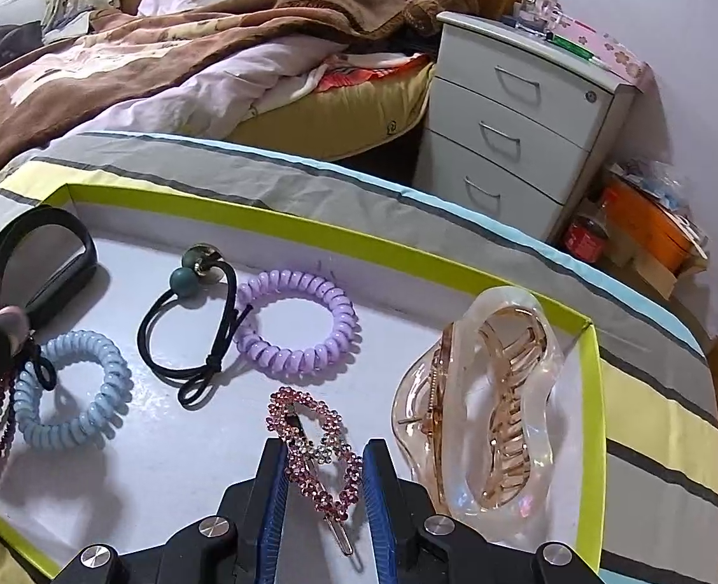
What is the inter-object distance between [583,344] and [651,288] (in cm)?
93.0

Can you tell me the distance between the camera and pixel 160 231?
0.18 meters

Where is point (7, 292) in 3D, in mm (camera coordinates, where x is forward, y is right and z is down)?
(135, -170, -8)

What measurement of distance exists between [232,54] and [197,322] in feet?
2.08

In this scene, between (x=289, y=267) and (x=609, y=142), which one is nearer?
(x=289, y=267)

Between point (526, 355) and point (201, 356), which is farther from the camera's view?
point (201, 356)

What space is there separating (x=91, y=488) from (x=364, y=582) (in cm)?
10.0

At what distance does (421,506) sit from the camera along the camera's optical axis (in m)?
0.08

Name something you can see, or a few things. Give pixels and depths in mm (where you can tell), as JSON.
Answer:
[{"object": "blue coil", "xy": [69, 390], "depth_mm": 123}, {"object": "black band", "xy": [43, 256]}, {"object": "purple coil", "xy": [300, 320], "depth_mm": 162}, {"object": "teal bead", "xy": [184, 282], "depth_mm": 157}, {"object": "pink rhinestone hair clip", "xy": [317, 455], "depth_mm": 121}]

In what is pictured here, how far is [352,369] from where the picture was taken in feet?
0.49

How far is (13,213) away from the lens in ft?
0.67

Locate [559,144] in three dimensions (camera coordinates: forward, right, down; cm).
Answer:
(68.9, 40.9, -31.3)

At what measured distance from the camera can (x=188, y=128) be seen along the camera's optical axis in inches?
19.74

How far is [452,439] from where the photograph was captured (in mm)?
100

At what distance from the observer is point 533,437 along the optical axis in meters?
0.10

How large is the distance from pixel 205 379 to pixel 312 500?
6.0cm

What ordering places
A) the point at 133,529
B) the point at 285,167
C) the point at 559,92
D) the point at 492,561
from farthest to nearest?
the point at 559,92 → the point at 285,167 → the point at 133,529 → the point at 492,561

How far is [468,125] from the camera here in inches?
32.19
